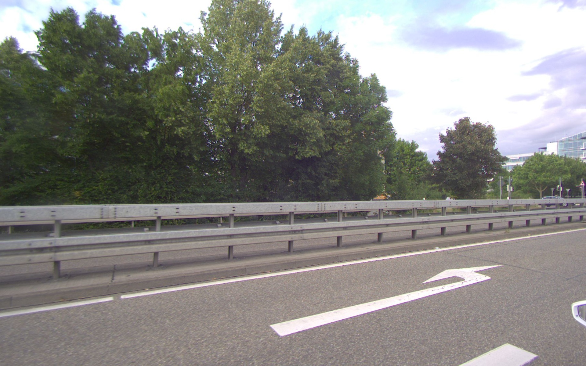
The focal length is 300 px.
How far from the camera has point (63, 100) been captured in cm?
1267

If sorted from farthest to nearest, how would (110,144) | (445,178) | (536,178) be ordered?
(536,178) > (445,178) > (110,144)

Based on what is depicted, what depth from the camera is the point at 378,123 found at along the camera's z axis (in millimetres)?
22540

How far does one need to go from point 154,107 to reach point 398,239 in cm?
1267

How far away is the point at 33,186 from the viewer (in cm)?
1439

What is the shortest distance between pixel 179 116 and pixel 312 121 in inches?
276

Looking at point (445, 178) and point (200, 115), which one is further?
point (445, 178)

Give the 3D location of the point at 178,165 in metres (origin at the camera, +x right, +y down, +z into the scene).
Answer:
(-7.25, -1.15, 18.61)

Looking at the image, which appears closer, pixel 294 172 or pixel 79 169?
pixel 79 169

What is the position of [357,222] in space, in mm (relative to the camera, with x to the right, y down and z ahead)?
(1426, 823, 6865)

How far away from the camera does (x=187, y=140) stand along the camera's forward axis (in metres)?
17.5

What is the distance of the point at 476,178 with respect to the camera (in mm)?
30701

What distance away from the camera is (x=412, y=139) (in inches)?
2250

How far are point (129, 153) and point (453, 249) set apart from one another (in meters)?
15.3

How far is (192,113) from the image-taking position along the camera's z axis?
15.7 meters

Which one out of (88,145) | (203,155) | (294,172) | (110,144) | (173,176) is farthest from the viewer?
(294,172)

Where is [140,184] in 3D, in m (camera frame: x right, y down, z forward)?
(-8.17, -0.06, 15.90)

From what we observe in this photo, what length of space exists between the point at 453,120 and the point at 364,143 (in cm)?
1666

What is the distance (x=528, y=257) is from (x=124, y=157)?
696 inches

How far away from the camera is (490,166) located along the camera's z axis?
3189 centimetres

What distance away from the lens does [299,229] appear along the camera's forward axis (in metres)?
6.19

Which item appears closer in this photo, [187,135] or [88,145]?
[88,145]

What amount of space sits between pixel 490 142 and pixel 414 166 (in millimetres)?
25705
